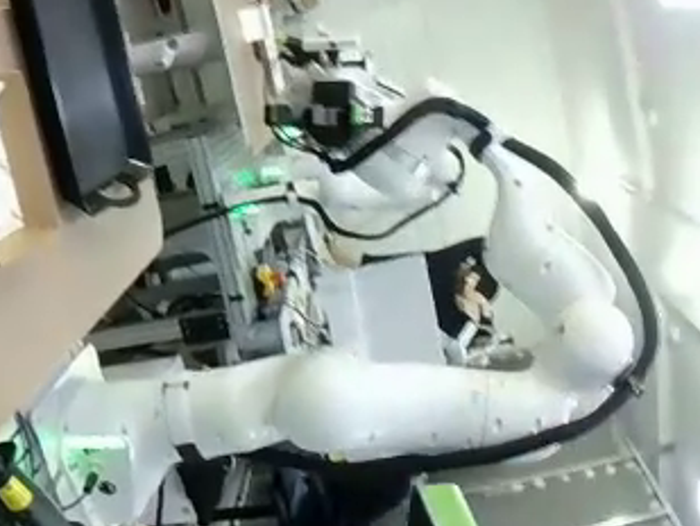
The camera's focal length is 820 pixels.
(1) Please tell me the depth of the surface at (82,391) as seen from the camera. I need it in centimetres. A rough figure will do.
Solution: 102 cm.
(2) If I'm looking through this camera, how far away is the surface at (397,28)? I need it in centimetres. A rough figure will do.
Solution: 487 cm.
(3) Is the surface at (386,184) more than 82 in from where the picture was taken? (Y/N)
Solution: N.
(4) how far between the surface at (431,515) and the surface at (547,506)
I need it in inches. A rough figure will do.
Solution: 180 in.
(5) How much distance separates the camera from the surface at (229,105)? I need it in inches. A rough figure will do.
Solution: 105 in.
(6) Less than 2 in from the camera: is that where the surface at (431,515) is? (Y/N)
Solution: N.
